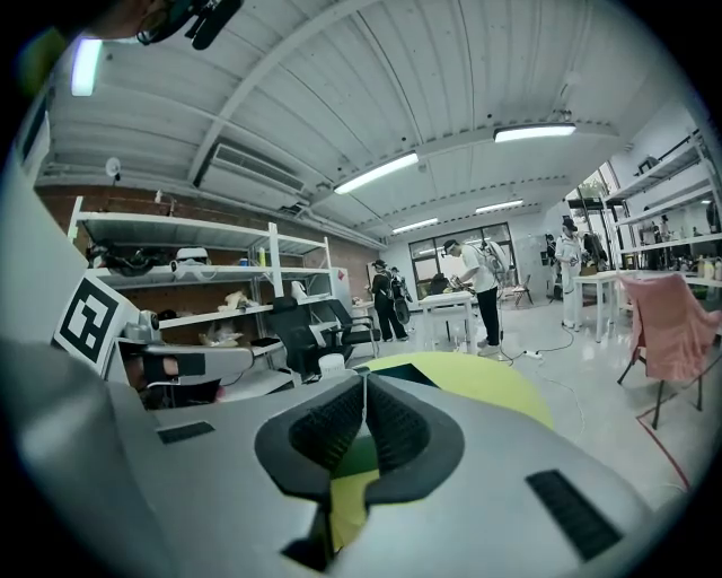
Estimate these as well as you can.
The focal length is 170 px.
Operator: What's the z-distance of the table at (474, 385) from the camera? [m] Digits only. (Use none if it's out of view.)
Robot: 0.43
